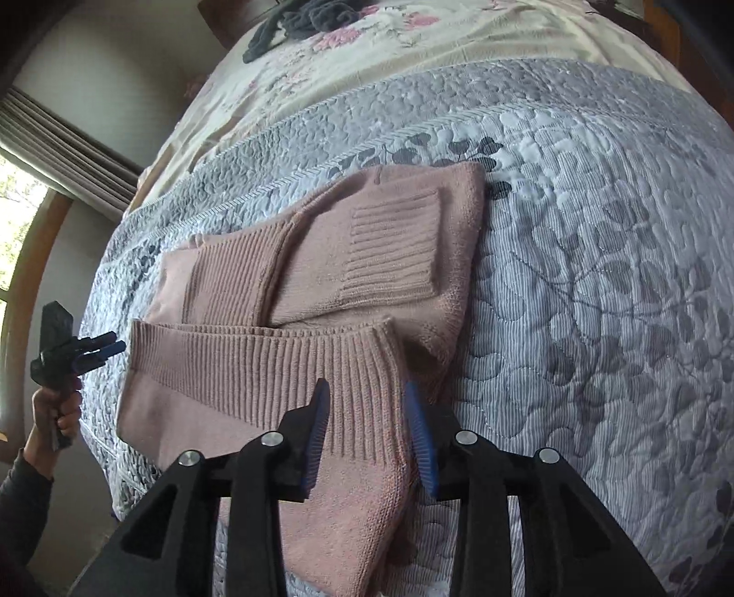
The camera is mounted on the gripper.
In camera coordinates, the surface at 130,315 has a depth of 16.7 in.
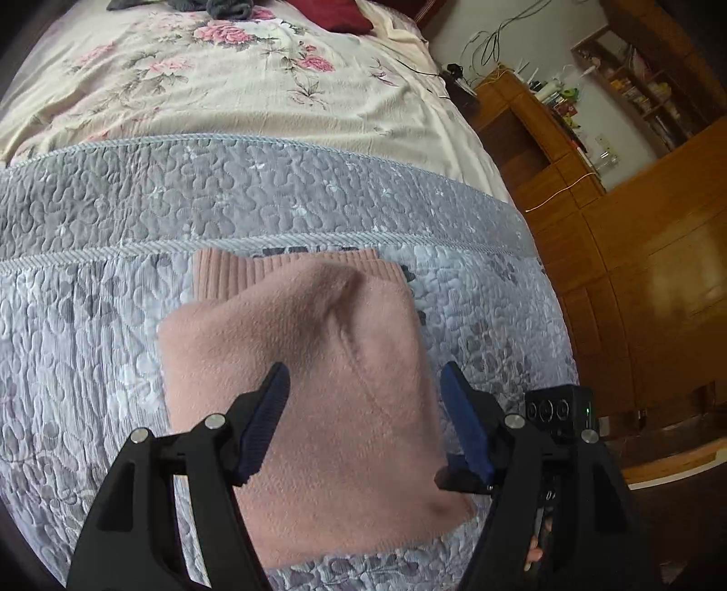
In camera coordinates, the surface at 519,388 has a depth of 14.8 in.
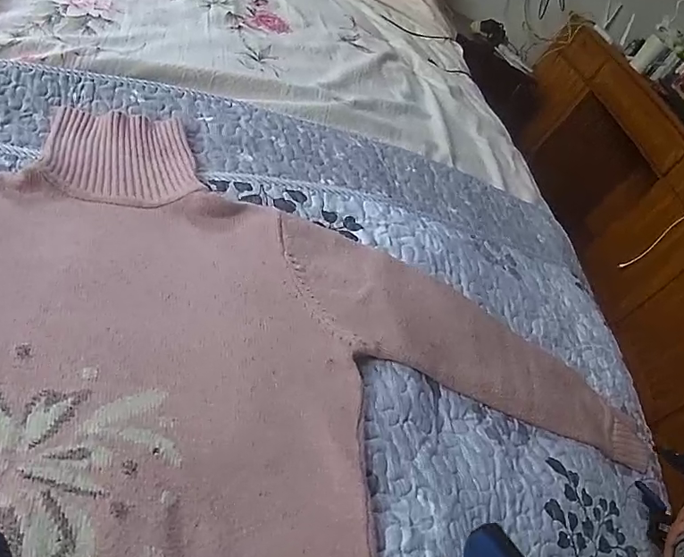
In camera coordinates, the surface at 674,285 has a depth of 62.2 in.
